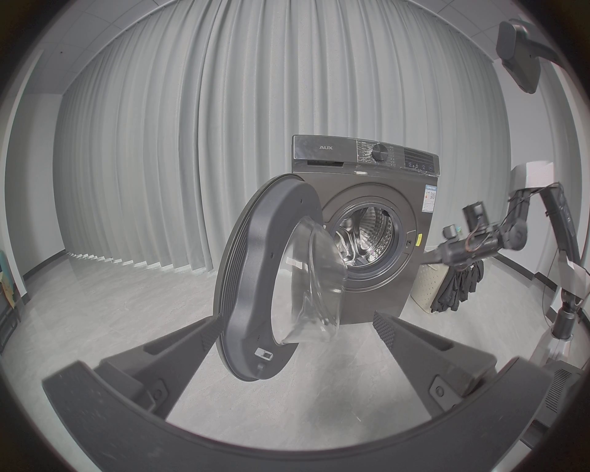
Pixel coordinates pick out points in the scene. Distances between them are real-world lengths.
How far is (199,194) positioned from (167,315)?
2.635 feet

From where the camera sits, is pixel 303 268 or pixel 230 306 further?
pixel 303 268

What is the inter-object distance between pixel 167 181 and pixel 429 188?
156.2 centimetres

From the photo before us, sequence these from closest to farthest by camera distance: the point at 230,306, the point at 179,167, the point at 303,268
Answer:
the point at 230,306, the point at 303,268, the point at 179,167

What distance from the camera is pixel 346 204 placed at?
0.542m

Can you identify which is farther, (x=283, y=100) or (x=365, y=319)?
(x=283, y=100)

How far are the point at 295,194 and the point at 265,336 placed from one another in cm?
22.9

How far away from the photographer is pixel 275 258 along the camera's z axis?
0.719 feet

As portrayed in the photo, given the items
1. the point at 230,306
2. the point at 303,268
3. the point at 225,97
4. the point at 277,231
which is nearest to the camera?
the point at 230,306

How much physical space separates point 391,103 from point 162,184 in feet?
5.833

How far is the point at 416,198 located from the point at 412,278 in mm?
377

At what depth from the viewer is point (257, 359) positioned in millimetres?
197

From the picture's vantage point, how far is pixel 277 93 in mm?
813

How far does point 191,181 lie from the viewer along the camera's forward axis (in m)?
0.972

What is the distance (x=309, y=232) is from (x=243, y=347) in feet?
0.718

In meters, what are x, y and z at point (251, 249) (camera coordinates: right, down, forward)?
(-0.054, 0.017, 0.194)

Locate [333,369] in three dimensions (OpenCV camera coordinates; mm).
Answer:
(158, 543, 521)

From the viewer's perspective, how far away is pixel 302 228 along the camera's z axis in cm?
29.4

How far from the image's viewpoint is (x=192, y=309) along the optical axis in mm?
803

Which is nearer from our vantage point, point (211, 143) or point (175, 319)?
point (175, 319)

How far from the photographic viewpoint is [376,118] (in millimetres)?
835

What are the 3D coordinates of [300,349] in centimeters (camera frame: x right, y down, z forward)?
(2.3, 50.8, 62.2)

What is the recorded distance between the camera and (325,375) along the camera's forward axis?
0.500m
